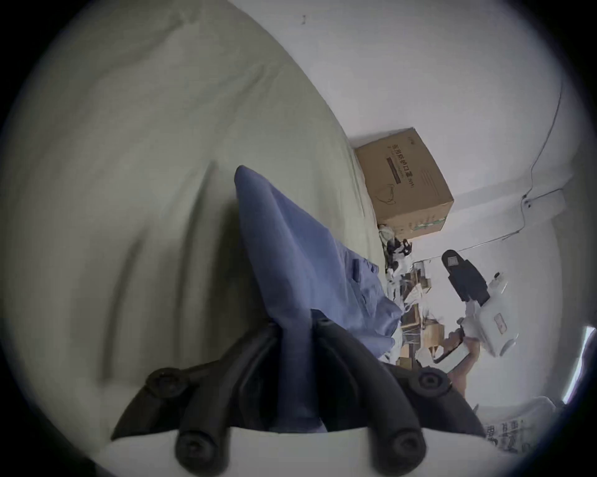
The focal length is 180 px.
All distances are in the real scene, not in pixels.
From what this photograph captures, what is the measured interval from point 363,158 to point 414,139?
40.1cm

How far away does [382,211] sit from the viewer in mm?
935

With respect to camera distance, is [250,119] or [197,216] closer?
[197,216]

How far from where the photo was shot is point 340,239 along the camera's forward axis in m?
0.291

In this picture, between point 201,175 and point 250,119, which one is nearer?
point 201,175

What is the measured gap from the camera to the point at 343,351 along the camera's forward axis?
6.3cm

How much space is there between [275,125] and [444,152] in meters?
1.677

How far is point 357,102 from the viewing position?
0.774 meters

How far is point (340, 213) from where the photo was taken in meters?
0.329

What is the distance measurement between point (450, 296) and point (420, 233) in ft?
7.265

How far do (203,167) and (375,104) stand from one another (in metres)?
1.127

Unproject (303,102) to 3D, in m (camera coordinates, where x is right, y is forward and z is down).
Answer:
(0.010, 0.348, -0.334)

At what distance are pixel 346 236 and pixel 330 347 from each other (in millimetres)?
274

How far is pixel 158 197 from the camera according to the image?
0.070 m

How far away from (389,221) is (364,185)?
0.832 feet

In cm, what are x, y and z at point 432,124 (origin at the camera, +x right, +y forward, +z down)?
(93.7, 82.8, -81.2)

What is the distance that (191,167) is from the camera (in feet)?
0.294

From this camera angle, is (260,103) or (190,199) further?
(260,103)

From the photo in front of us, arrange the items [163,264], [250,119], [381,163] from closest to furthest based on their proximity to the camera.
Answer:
[163,264], [250,119], [381,163]

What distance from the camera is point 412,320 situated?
2410 mm

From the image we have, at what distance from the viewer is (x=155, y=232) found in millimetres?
67

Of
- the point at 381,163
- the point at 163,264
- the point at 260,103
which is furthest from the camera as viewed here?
the point at 381,163

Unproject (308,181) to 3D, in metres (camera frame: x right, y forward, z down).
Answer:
(0.014, 0.236, -0.080)
